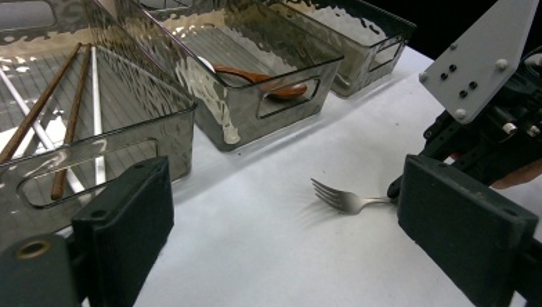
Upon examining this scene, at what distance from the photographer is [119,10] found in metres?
0.364

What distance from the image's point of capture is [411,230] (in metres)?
0.095

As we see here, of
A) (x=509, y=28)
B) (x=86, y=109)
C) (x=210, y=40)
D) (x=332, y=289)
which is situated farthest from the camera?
(x=210, y=40)

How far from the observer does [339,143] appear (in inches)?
13.54

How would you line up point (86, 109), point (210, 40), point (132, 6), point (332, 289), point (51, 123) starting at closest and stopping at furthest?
point (332, 289)
point (51, 123)
point (86, 109)
point (132, 6)
point (210, 40)

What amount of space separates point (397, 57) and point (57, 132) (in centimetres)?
45.3

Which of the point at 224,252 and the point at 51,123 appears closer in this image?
the point at 224,252

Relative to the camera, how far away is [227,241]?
233 mm

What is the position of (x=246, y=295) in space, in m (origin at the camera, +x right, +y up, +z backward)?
(-0.017, -0.098, -0.208)

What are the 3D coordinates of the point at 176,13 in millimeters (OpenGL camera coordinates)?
(-141, 209, -439)

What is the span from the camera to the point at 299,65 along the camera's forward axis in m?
0.378

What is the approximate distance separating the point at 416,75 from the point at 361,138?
0.771 feet

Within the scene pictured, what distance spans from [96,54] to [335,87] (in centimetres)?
31.0

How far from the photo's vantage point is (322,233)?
0.841 ft

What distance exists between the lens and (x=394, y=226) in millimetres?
276

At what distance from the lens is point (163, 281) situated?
202 millimetres

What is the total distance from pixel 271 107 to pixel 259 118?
72 millimetres

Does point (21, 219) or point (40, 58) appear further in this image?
point (40, 58)

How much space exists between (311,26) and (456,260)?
365mm

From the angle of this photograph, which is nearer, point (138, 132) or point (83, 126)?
point (138, 132)

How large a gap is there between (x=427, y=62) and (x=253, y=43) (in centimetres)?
33.6

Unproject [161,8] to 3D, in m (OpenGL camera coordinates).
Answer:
(-0.157, 0.207, -0.421)

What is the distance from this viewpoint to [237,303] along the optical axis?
20.3 centimetres
